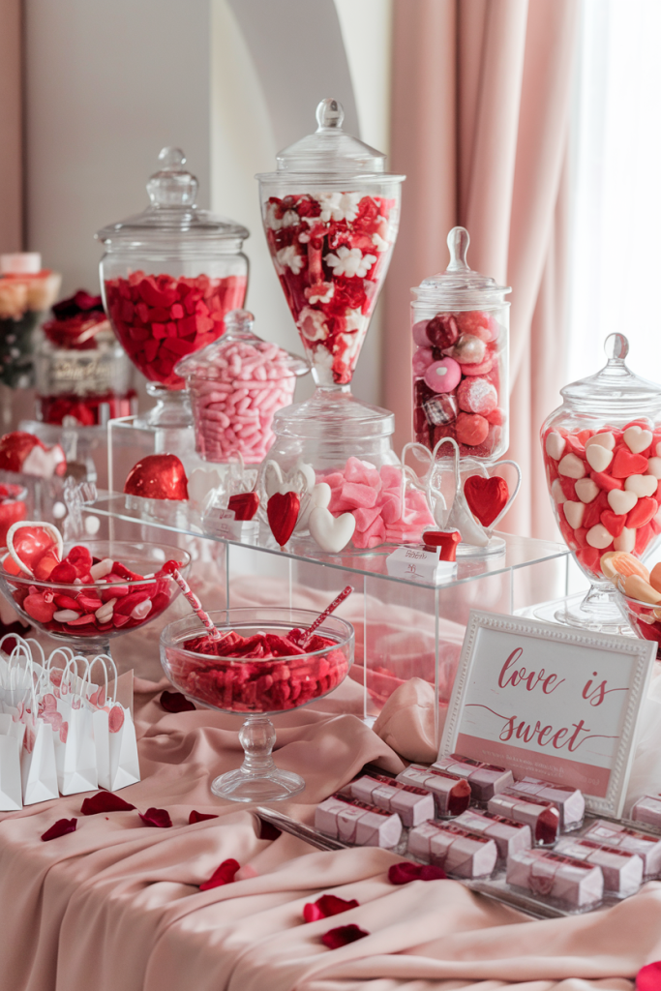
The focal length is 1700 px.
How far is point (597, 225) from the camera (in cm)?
243.0
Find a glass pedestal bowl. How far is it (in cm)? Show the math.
Location: (257, 687)
Edge pixels: (248, 799), (263, 608)
Apparent size = √((263 − 248)² + (799 − 608)²) = 192 px
Physical size ≈ 18.0 cm
Distance = focal length × physical size / apparent size = 1700 × 18.0 / 192 = 159.4 cm
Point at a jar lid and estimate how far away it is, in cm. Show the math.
Location: (172, 215)
Edge pixels: (104, 227), (248, 231)
Apparent size = √((248 − 104)² + (231 − 227)²) = 144 px
Physical size ≈ 19.0 cm
Distance = focal length × physical size / apparent size = 1700 × 19.0 / 144 = 224.3 cm
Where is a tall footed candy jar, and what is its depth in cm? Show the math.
Location: (332, 256)
Edge pixels: (326, 99), (341, 441)
Apparent size = √((341 − 326)² + (441 − 99)²) = 342 px
Physical size ≈ 37.5 cm
Distance = focal length × physical size / apparent size = 1700 × 37.5 / 342 = 186.4 cm
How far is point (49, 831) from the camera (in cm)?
154.3
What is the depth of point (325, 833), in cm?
153.2
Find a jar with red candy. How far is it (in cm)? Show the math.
Location: (171, 283)
Edge pixels: (162, 425), (179, 150)
Apparent size = √((179 − 162)² + (425 − 150)²) = 276 px
Physical size ≈ 36.1 cm
Distance = focal length × physical size / apparent size = 1700 × 36.1 / 276 = 222.4 cm
